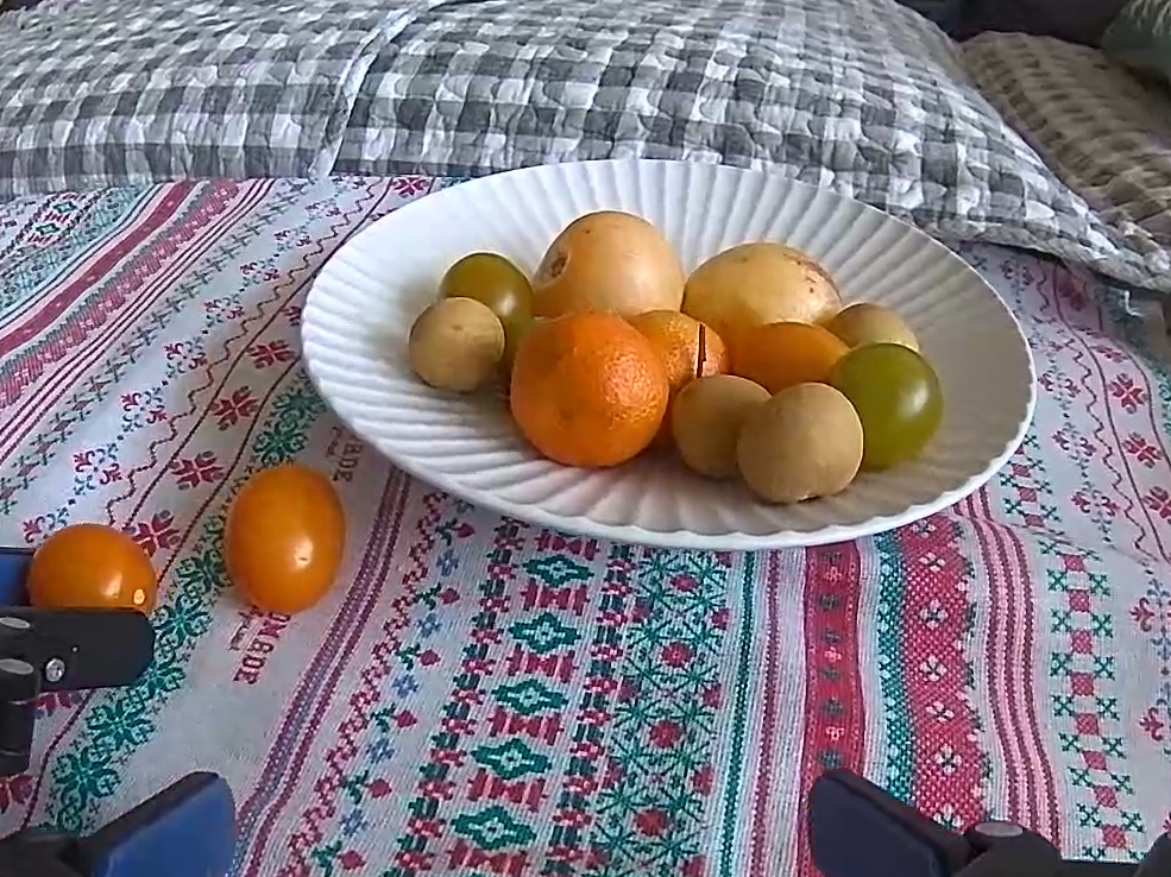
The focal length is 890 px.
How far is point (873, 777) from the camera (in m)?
0.176
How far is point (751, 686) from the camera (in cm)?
19.3
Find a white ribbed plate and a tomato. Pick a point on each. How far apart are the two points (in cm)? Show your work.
White ribbed plate: pixel (372, 289), depth: about 26.0 cm
Tomato: pixel (287, 519), depth: about 20.6 cm
Offset across the image: about 7.5 cm
Depth offset = 26.0 - 20.6 = 5.4 cm
Distance = sqrt(offset across the image^2 + depth offset^2) = sqrt(7.5^2 + 5.4^2) = 9.2 cm
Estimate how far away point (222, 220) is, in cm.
37.6
